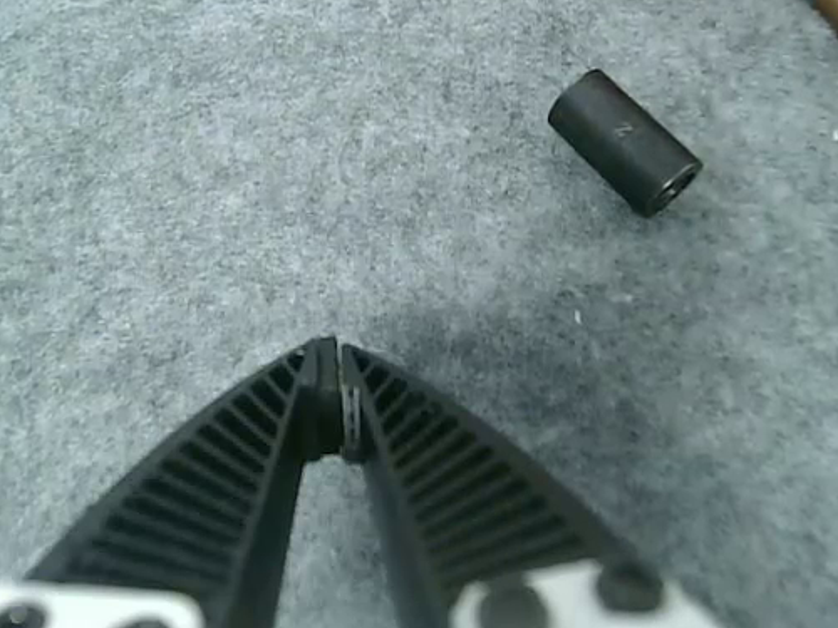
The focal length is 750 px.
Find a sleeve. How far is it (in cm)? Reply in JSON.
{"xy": [625, 139], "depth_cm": 17.4}
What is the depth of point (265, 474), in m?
0.096
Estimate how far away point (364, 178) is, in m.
0.192
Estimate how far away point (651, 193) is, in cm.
17.1
